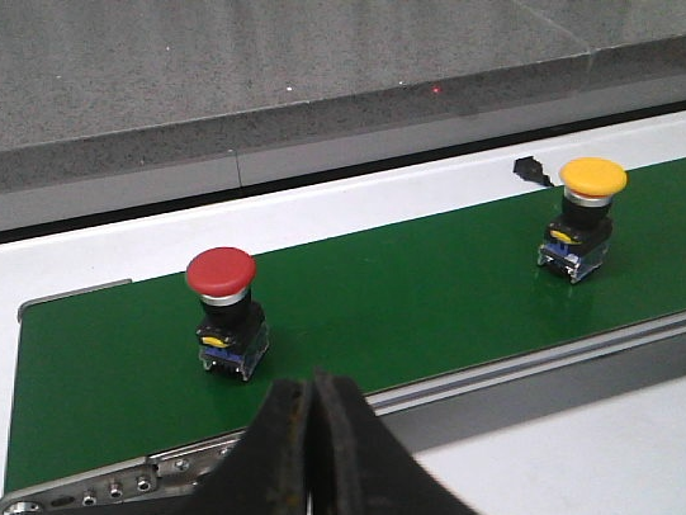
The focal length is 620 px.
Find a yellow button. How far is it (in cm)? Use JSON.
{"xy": [590, 176], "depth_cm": 37.2}
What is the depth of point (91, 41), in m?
0.73
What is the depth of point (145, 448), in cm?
34.0
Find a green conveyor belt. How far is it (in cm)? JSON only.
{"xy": [401, 303], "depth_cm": 41.2}
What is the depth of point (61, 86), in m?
0.64
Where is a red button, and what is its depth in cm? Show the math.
Position in the image: (221, 272)
Opposite edges: (187, 272), (255, 272)
Apparent size = 255 − 187 = 68 px
Physical size ≈ 3.6 cm
Distance = focal length × physical size ÷ apparent size = 620 × 3.6 ÷ 68 = 32.8 cm
